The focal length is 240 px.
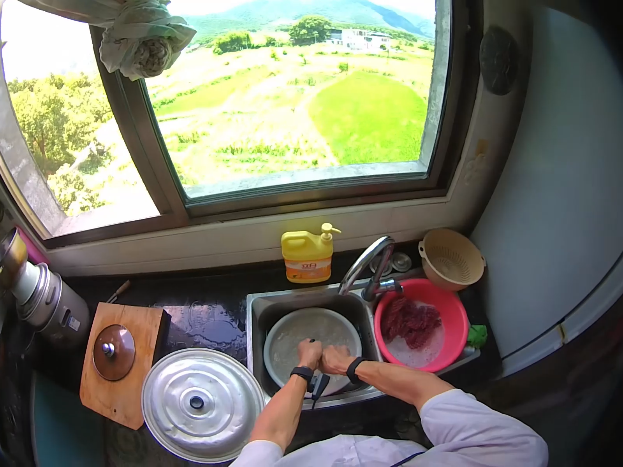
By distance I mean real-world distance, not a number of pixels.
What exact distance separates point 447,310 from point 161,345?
102.5 cm

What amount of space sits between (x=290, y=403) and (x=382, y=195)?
25.07 inches

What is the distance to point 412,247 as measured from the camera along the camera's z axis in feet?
2.787

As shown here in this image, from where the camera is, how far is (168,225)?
63.9cm

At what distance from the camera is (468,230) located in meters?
0.798

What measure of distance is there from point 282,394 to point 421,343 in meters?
0.558

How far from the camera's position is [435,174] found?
691 millimetres

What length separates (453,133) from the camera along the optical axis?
1.908ft

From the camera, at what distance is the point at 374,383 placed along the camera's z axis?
0.420 meters

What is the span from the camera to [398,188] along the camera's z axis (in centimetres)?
72.1

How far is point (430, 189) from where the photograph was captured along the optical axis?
73.4 cm

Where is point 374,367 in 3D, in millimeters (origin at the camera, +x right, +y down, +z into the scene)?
(143, 289, 448)

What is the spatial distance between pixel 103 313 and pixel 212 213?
638 mm

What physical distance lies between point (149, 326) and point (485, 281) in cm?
125.6

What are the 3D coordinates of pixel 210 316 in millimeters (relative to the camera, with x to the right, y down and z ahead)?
(-335, 284, 720)

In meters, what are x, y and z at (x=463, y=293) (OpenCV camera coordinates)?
(0.636, 0.249, 0.824)

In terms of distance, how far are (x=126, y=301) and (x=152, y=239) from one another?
0.332m

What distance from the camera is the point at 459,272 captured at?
2.668 feet
